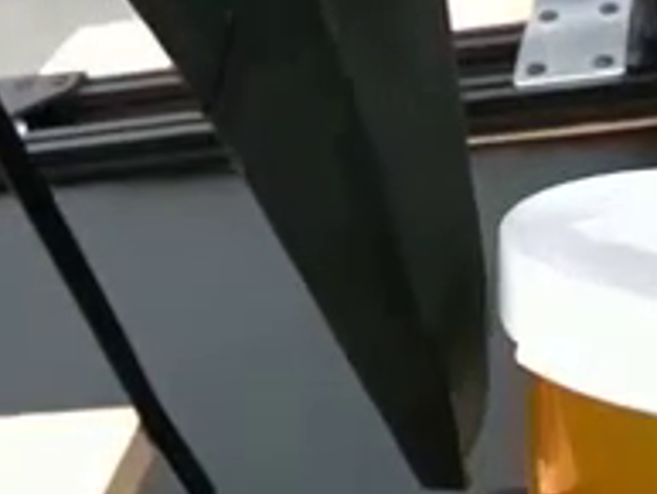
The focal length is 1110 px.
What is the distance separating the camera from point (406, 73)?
8.9 centimetres

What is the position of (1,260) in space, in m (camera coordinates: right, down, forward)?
(-0.137, 0.008, 0.540)

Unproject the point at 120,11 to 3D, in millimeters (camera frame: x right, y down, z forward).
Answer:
(-528, -627, 3340)

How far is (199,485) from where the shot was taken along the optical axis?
0.363m

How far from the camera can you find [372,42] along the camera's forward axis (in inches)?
3.27

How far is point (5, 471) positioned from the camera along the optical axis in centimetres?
34.6

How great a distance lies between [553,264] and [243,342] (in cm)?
36.5

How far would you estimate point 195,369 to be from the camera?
1.426 feet

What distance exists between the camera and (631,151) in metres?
0.463

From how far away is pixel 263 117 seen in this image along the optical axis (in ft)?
0.269

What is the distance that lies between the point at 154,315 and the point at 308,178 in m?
0.395

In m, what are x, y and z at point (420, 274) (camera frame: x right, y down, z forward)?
(0.007, 0.002, 0.086)

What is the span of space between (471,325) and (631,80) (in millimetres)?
406

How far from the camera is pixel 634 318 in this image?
0.070 metres

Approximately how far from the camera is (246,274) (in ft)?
1.559
